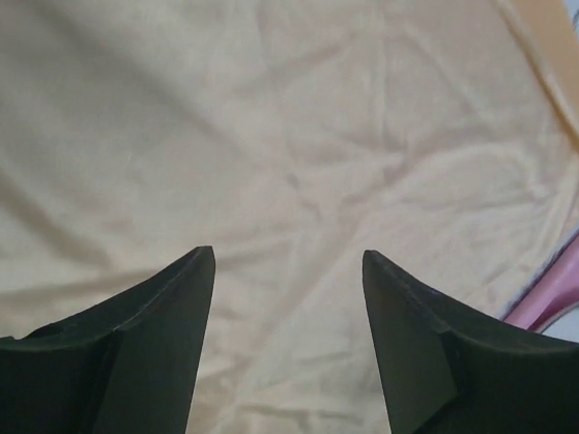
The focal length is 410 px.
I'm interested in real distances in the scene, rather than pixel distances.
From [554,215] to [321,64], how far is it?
1.022ft

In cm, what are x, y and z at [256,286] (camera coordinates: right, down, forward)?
(-2.3, 4.8, 28.5)

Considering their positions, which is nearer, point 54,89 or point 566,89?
point 54,89

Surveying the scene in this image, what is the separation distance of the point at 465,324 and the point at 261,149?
17.8 cm

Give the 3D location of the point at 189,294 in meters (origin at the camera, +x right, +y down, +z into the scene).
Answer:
(-0.029, 0.023, 0.118)

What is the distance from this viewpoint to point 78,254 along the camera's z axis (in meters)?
0.224

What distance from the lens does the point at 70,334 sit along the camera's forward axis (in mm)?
72

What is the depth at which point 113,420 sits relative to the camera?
0.230ft

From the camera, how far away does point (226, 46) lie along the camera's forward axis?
20.6 cm

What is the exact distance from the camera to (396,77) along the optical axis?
25.5 cm

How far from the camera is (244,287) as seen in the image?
11.08 inches

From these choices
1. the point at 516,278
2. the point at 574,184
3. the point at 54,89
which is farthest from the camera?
the point at 516,278

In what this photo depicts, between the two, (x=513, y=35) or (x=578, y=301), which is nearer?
(x=513, y=35)

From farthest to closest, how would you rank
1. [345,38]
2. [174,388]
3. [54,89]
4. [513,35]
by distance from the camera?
[513,35] → [345,38] → [54,89] → [174,388]

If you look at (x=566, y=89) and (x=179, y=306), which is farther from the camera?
(x=566, y=89)

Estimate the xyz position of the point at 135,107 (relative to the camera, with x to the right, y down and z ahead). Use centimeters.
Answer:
(-7.7, -5.5, 20.2)

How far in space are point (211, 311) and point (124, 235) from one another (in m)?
0.083

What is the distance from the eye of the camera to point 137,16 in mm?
184

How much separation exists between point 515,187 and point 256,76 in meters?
0.261

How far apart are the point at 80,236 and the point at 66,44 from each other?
0.098 metres

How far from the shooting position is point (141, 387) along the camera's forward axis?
8.2cm

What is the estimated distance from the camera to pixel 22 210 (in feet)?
0.662

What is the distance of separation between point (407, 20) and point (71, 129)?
19.8 centimetres
